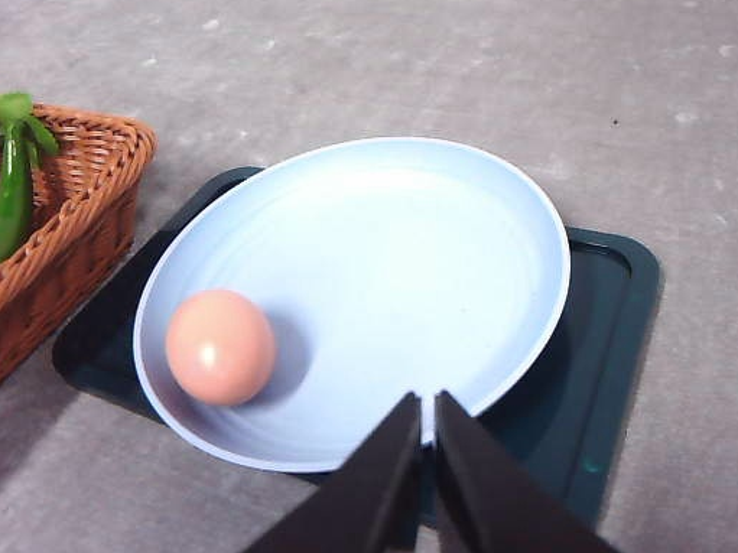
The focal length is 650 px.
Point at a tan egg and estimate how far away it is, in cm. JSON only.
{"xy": [221, 347], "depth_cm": 26.0}
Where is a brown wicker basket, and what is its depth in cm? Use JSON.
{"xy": [68, 241], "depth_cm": 30.2}
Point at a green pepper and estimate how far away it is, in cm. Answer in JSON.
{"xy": [7, 205], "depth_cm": 35.7}
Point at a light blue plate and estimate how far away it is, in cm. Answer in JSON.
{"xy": [400, 285], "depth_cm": 31.9}
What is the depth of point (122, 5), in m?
0.629
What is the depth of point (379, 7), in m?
0.551
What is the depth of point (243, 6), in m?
0.591
